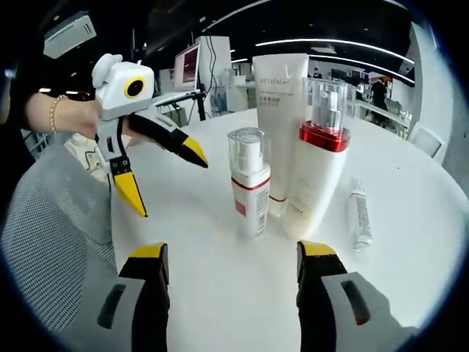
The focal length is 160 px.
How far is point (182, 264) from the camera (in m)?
0.15
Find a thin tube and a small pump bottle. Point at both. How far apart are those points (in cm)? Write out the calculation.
Thin tube: pixel (357, 216), depth ≈ 14.1 cm
Small pump bottle: pixel (250, 183), depth ≈ 12.3 cm
Difference in the image plane ≈ 14.9 cm
Depth difference = 14.1 − 12.3 = 1.8 cm
Distance = √(difference in the image plane² + depth difference²) = √(14.9² + 1.8²) = 15.0 cm
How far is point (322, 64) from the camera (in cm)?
366.2
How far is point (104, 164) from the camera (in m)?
0.12
